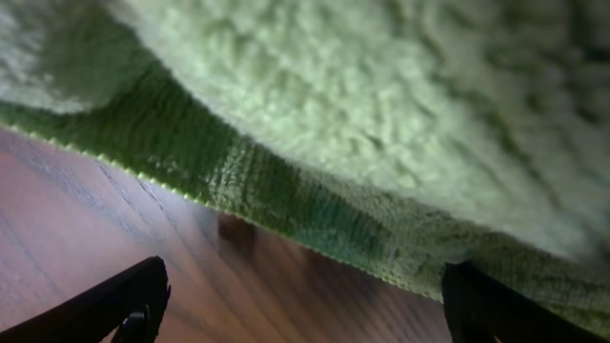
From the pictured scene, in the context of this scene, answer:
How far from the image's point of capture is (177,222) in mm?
112

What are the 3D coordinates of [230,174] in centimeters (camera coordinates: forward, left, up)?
(8.1, 1.9, -0.1)

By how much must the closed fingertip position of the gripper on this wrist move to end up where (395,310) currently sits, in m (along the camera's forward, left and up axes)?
(0.011, -0.032, -0.013)

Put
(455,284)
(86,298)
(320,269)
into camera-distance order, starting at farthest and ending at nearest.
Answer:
(320,269) → (455,284) → (86,298)

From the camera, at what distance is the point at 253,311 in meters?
0.120

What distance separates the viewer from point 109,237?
12.3 centimetres

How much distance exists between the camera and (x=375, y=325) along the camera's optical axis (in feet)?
0.360

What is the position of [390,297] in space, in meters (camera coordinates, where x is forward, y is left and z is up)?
(0.104, -0.030, -0.043)

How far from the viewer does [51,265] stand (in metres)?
0.138

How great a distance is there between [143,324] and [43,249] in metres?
0.089

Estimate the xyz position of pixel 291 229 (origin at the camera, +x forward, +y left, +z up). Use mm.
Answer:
(88, 3, -17)

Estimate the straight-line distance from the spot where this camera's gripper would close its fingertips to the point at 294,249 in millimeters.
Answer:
13

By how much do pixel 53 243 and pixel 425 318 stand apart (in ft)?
0.501

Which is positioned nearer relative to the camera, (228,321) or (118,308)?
(118,308)

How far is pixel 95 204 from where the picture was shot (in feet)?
0.388

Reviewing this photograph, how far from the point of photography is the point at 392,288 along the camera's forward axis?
0.336 feet

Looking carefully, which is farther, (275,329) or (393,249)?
(275,329)

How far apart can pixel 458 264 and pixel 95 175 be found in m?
0.128

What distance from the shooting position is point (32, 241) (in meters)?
0.134

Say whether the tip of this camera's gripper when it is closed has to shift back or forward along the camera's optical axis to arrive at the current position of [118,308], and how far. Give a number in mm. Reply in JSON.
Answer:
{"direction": "back", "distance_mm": 24}

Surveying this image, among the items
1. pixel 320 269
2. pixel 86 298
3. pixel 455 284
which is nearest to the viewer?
pixel 86 298

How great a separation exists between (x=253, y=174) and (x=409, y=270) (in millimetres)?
55

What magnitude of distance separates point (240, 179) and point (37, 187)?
98 millimetres

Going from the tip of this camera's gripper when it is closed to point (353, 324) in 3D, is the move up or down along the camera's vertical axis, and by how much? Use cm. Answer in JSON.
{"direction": "down", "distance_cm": 2.1}

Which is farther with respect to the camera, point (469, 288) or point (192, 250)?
point (192, 250)

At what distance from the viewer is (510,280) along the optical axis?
0.280ft
